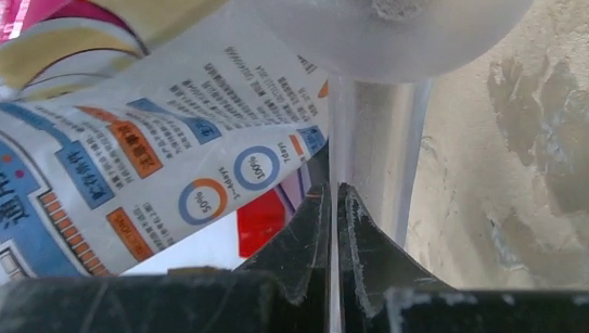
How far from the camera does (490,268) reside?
6.89 inches

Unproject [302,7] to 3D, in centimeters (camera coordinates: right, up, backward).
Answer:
(0.2, 3.3, -9.6)

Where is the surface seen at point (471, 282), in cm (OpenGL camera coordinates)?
(7.3, -4.8, -19.1)

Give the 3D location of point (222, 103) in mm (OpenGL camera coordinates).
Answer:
(-29, 26, -197)

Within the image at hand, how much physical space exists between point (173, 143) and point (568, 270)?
0.176m

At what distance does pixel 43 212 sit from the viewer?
0.215m

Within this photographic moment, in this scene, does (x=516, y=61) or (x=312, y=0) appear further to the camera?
(x=516, y=61)

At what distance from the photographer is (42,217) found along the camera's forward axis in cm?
21.5

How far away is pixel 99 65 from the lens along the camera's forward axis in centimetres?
15.4

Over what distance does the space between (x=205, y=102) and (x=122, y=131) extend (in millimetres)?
54

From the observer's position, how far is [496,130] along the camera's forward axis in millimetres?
160

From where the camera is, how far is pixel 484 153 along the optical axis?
17.0 centimetres

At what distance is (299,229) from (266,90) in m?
0.104

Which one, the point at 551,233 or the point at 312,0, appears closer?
the point at 312,0

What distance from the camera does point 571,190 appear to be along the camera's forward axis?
4.95 inches

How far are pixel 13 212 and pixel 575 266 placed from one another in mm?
217

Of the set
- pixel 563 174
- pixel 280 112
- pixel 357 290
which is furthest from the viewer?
pixel 280 112

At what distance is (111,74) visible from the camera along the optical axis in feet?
0.518

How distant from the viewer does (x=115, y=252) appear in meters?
0.228

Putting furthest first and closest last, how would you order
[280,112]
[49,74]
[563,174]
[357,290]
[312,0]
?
1. [280,112]
2. [49,74]
3. [563,174]
4. [312,0]
5. [357,290]

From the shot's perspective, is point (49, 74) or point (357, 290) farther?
point (49, 74)
